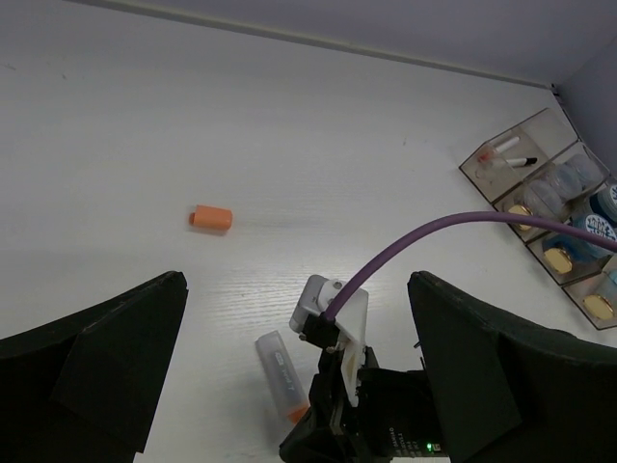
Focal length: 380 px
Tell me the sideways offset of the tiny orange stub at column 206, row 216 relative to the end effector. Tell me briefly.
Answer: Should be 4.1 in left.
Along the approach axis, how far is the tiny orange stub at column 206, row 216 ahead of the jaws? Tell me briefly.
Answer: About 7.4 in along the axis.
